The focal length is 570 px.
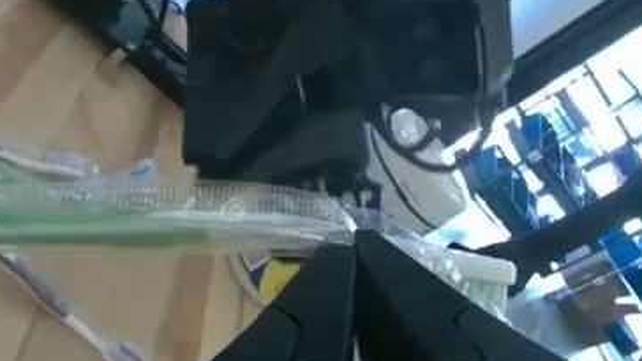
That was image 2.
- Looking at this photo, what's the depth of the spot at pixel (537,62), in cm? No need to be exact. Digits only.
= 61
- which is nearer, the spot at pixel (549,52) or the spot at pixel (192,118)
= spot at pixel (192,118)
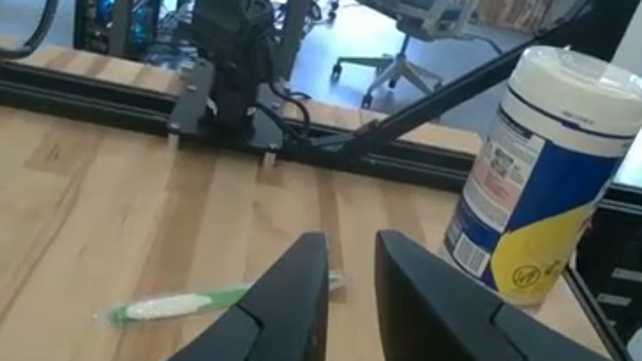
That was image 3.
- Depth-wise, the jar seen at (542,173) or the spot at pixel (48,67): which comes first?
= jar seen at (542,173)
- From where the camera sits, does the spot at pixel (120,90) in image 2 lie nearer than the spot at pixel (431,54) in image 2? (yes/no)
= no
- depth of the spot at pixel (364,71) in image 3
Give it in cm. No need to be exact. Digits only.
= 335
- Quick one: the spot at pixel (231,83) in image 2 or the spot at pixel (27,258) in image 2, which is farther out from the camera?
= spot at pixel (27,258) in image 2
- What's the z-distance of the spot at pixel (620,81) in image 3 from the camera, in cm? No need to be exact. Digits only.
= 45
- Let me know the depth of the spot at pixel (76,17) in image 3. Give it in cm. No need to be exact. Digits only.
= 222
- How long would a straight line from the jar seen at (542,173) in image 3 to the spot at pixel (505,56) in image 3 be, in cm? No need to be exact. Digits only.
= 19
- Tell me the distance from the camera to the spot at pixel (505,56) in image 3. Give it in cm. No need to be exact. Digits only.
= 60
